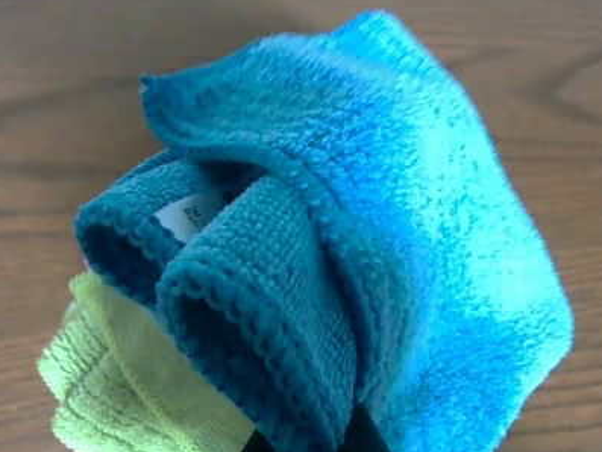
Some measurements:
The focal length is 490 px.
**Question:** please estimate depth for point (62,61)
(in inches)
**Answer:** 12 inches

**Question:** Can you tell how far point (82,5) is from the camera (inches)?
**Answer:** 13 inches

**Question:** Distance of point (514,8) from the lens (inches)?
**Answer:** 15 inches

**Question:** How far off is point (81,193) from point (193,56) (inches)?
**Answer:** 4 inches

